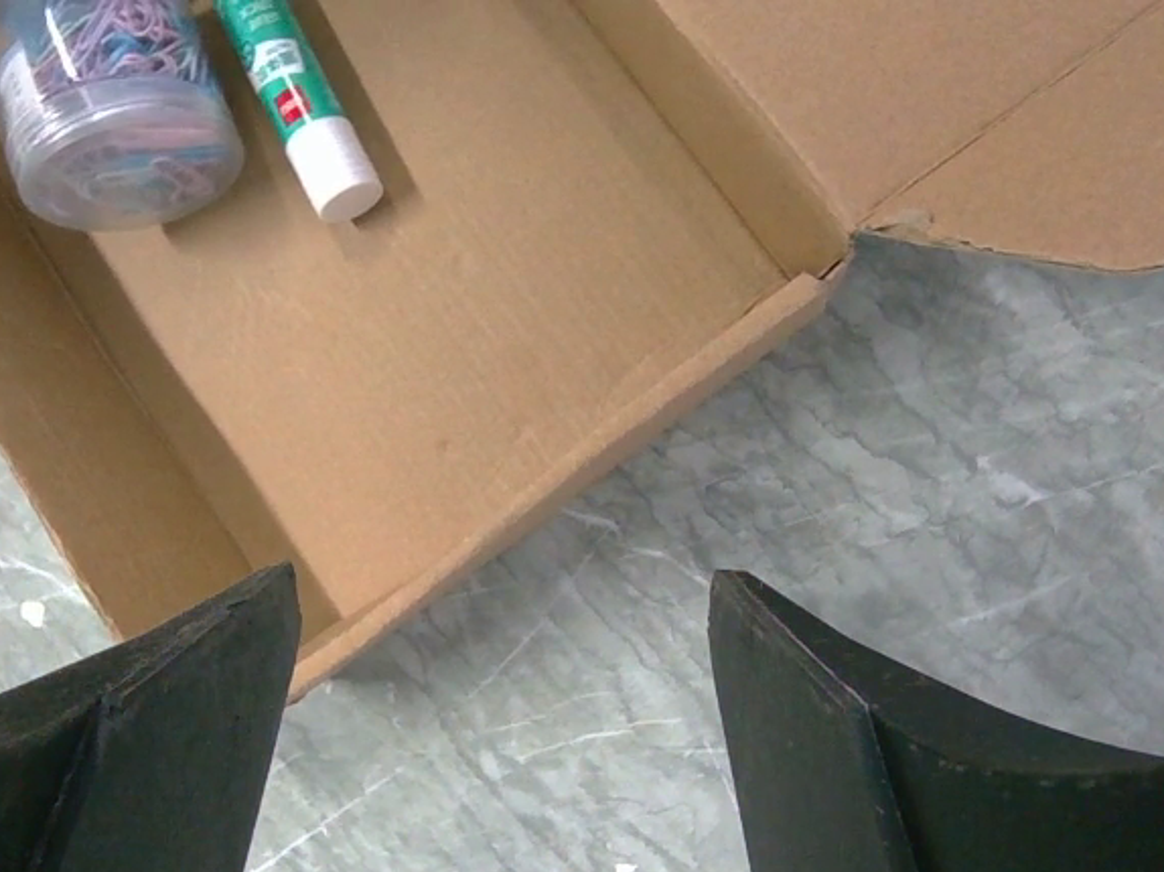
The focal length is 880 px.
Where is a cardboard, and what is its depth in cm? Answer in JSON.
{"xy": [272, 386], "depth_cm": 26.6}
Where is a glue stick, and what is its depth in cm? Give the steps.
Location: (321, 142)
Edge pixels: (272, 116), (330, 87)
Apparent size = √((330 - 272)² + (116 - 87)²) = 65 px
Actual size ≈ 1.7 cm
Depth = focal length · actual size / apparent size = 880 · 1.7 / 65 = 23.0 cm
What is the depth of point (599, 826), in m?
0.253
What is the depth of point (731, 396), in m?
0.231
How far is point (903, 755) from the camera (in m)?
0.072
